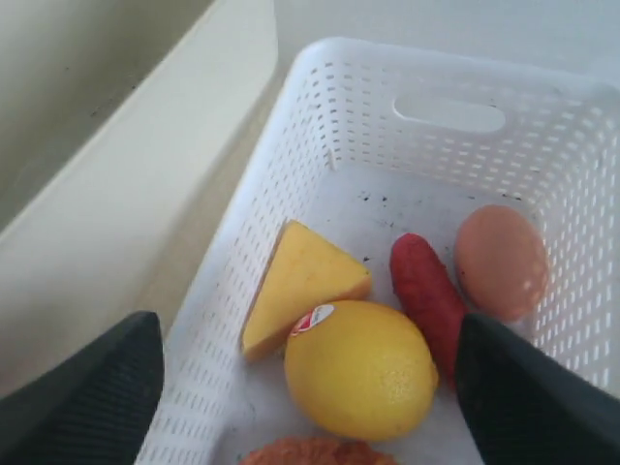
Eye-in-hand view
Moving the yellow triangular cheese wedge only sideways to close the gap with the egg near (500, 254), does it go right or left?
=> Right
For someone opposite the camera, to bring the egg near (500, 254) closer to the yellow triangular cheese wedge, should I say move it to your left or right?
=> Right
